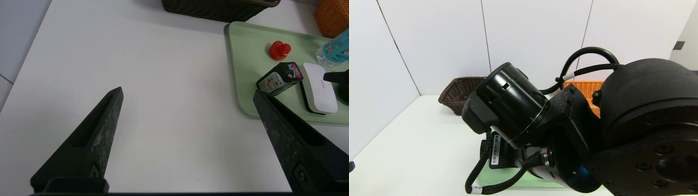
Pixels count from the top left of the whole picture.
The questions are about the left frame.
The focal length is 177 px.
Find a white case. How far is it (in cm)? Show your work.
Location: (318, 88)
Edge pixels: (304, 91), (332, 84)
Size in the image = √((332 - 304)² + (91 - 84)²) = 29 px
Real size ≈ 6.5 cm
Depth = focal length × real size / size in the image = 177 × 6.5 / 29 = 39.7 cm
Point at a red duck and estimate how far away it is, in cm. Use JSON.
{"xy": [280, 50], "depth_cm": 42.5}
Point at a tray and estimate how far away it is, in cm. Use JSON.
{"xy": [245, 68], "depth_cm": 41.8}
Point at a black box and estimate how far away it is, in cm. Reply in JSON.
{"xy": [280, 77], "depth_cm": 33.6}
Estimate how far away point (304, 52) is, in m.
0.484
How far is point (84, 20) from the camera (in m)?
0.392
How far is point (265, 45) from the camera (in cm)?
46.5
